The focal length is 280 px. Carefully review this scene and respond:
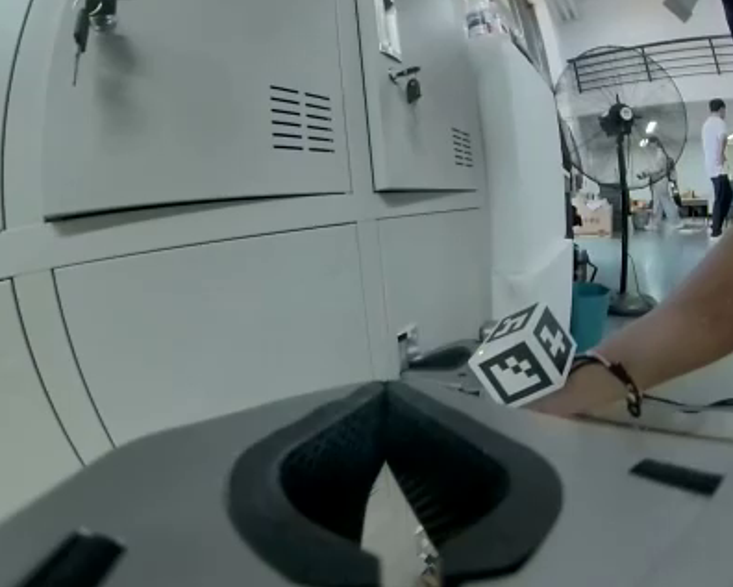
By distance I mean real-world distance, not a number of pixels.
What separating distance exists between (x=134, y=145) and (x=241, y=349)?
6.73 inches

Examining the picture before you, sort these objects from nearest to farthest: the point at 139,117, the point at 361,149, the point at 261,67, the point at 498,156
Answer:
the point at 139,117 → the point at 261,67 → the point at 361,149 → the point at 498,156

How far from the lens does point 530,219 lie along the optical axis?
0.534 m

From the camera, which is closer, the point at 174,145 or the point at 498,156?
the point at 174,145

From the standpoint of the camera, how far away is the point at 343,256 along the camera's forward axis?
287 mm

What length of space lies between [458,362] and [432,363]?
0.123 ft

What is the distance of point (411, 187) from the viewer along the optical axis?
1.153ft

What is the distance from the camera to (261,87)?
0.672 ft

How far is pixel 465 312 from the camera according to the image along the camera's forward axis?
480mm

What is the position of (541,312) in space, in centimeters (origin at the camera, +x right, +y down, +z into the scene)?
(16.6, 2.2, 24.1)

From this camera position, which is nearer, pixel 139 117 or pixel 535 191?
pixel 139 117

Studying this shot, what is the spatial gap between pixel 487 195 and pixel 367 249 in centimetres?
36.9

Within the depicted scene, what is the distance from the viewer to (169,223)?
0.172 metres

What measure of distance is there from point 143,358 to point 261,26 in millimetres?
310

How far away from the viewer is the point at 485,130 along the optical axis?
1.618ft

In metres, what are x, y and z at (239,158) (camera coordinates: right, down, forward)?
(-0.106, -0.108, 0.201)

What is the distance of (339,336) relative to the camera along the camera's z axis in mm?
287

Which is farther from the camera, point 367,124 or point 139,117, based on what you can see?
point 367,124

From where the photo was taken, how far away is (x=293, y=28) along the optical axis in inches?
8.47

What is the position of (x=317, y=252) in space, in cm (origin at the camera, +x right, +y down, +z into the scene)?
(-4.7, -3.9, 26.5)

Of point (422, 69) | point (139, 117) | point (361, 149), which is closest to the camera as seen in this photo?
point (139, 117)

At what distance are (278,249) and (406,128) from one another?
0.848ft

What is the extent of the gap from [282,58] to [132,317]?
0.265 meters
